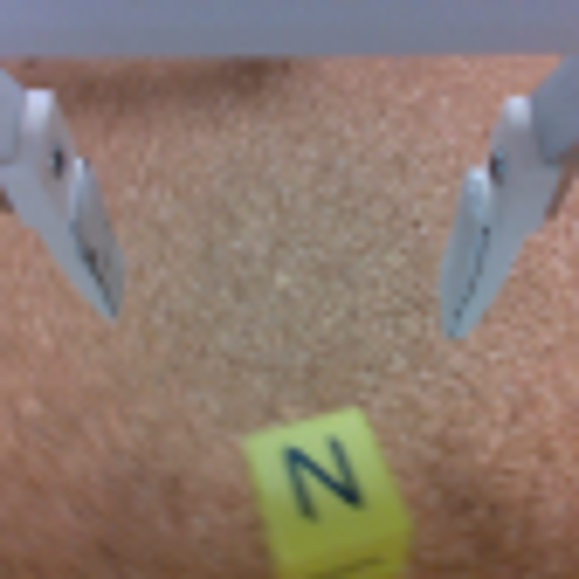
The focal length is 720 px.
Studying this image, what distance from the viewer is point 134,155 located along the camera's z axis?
322mm

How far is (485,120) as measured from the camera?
0.337 m

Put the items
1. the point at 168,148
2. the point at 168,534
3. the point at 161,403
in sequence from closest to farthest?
the point at 168,534
the point at 161,403
the point at 168,148

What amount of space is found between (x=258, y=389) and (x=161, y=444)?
3.6 cm

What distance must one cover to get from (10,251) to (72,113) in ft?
0.287

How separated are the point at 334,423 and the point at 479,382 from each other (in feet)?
0.236

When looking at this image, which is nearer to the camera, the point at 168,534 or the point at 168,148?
the point at 168,534

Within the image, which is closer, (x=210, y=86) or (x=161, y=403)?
(x=161, y=403)

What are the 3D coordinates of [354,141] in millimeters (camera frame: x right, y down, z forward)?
(26, -68, 328)

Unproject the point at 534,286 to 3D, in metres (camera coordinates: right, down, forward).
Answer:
(0.089, -0.002, 0.273)

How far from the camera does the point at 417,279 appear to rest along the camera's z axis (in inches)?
10.84

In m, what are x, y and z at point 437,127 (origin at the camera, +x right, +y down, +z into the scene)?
(0.065, -0.075, 0.334)

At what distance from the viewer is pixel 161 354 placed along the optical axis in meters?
0.254

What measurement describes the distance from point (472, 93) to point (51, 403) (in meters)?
0.238

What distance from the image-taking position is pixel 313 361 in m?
0.252

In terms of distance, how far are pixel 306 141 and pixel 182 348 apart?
122mm

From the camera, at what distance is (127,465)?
228 millimetres

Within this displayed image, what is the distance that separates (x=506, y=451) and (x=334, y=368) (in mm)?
62

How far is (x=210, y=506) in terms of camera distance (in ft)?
0.719

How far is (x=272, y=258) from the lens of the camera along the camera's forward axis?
283 mm

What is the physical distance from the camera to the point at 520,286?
0.273 meters

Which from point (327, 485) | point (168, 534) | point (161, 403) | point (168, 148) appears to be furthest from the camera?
point (168, 148)

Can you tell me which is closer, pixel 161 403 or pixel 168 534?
pixel 168 534
